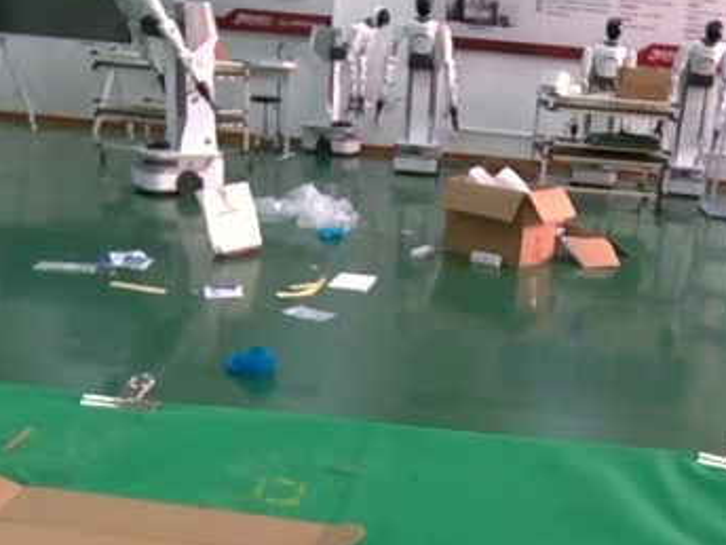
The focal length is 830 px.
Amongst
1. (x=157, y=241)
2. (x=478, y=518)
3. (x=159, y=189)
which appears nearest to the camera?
(x=478, y=518)

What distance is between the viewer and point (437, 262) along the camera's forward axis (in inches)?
172.73

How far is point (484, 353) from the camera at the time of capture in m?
3.183

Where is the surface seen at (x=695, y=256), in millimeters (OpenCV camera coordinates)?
(1962, -101, 4718)

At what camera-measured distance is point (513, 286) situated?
4060mm

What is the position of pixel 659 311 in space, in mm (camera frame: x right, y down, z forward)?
(1397, 180, 3769)

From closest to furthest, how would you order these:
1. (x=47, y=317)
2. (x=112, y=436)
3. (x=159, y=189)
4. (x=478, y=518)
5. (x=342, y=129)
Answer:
(x=478, y=518) < (x=112, y=436) < (x=47, y=317) < (x=159, y=189) < (x=342, y=129)

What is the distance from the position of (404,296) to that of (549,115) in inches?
120.74

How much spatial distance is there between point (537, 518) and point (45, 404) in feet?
1.573

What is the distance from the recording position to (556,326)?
3.521m

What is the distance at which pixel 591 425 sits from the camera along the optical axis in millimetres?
2618

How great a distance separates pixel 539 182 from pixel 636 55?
1241mm

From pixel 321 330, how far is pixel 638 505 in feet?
8.811

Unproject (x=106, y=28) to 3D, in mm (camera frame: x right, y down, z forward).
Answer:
(-1913, -1829, 6751)

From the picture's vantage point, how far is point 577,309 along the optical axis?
3.764 metres

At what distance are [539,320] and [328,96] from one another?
361.3cm

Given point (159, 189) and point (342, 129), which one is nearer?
point (159, 189)

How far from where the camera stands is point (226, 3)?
22.115 feet

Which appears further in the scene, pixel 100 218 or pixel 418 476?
pixel 100 218

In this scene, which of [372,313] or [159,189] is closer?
[372,313]

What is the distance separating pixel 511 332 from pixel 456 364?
1.510 feet

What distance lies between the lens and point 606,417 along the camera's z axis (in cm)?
267.6

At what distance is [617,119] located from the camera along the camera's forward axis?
6.152 meters
